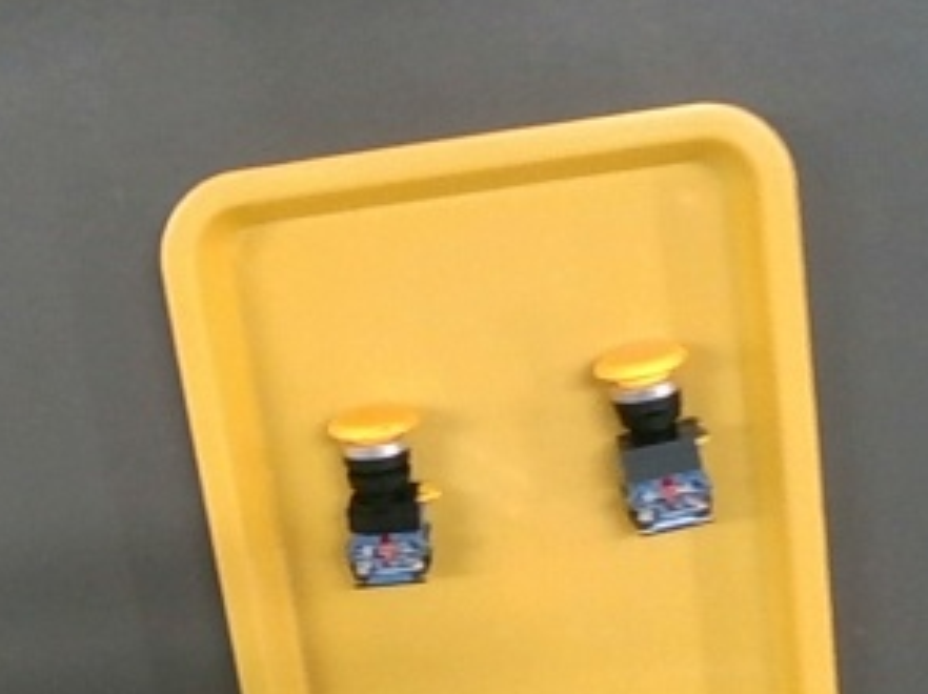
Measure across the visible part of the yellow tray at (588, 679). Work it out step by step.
Physical size ~ 26.4 cm
Edges: (215, 544), (815, 460)
Size in pixels = sqrt((815 - 215)**2 + (544 - 460)**2) = 606 px
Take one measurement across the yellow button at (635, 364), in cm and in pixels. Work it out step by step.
Physical size ~ 3.7 cm
Edges: (594, 370), (682, 359)
Size in pixels = sqrt((682 - 594)**2 + (370 - 359)**2) = 89 px
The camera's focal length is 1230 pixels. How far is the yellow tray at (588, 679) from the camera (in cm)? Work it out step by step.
Distance from the camera = focal length * physical size / size in pixels = 1230 * 26.4 / 606 = 53.6 cm
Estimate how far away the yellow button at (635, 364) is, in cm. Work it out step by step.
Distance from the camera = focal length * physical size / size in pixels = 1230 * 3.7 / 89 = 51.1 cm
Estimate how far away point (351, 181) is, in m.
0.52
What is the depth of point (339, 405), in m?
0.56
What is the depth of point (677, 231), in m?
0.53
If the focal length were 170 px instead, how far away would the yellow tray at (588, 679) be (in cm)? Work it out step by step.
Distance from the camera = focal length * physical size / size in pixels = 170 * 26.4 / 606 = 7.4 cm
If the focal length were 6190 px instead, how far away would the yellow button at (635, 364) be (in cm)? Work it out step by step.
Distance from the camera = focal length * physical size / size in pixels = 6190 * 3.7 / 89 = 257.3 cm
